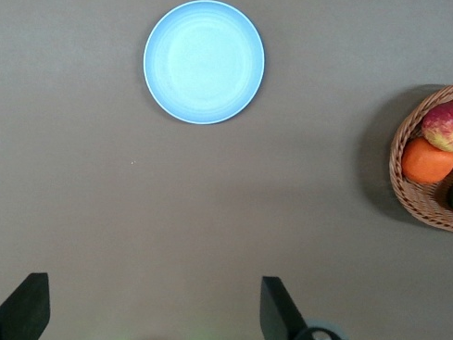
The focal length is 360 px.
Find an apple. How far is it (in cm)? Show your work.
Pixel: (447, 120)
Edges: (446, 103), (446, 150)
Size in pixels = 150 - 103 = 47 px
Actual size ≈ 7.0 cm
Depth = focal length × actual size / size in pixels = 360 × 7.0 / 47 = 53.6 cm
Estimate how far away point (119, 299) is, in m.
0.714
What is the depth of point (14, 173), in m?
0.667
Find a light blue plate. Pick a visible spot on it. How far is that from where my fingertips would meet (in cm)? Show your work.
Where the fingertips would meet: at (155, 297), depth ≈ 16.4 cm
Light blue plate: at (205, 48), depth ≈ 60.1 cm
Forward = object depth - fingertip depth = 60.1 - 16.4 = 43.7 cm
Right of the fingertips ≈ 5.6 cm
Down from the fingertips ≈ -25.1 cm
Distance = √(forward² + right² + down²) = √(43.7² + 5.6² + (-25.1)²) = 50.7 cm
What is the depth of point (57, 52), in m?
0.618
